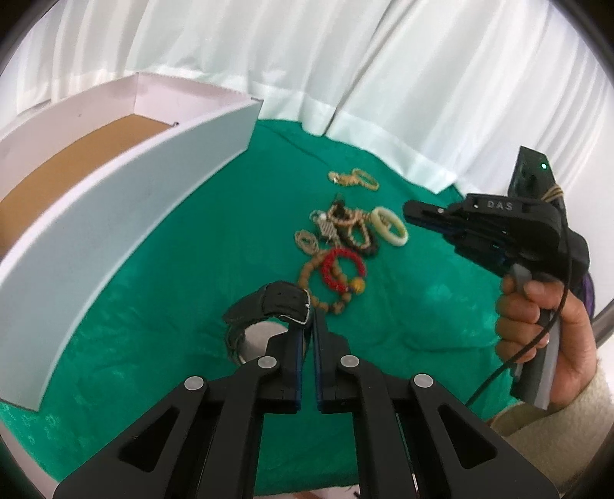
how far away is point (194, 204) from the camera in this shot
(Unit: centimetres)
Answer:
Depth: 25 cm.
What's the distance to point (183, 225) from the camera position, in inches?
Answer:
Roughly 9 in from the viewpoint.
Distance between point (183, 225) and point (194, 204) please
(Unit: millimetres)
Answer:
That's roughly 37 mm.
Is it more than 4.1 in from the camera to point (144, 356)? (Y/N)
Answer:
Y
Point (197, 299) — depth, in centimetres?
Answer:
That's 18 cm.
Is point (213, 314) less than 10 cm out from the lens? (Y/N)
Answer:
N
